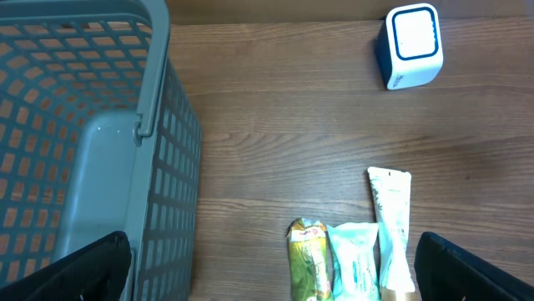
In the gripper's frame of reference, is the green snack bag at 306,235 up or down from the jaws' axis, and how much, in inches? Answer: 9.0 inches down
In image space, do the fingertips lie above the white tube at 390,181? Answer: no
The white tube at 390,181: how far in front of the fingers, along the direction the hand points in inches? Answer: about 12.4 inches
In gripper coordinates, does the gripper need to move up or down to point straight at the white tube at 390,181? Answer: down
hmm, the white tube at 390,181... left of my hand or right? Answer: right
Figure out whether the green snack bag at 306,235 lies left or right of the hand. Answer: right
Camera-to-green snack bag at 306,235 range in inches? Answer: about 16.5 inches
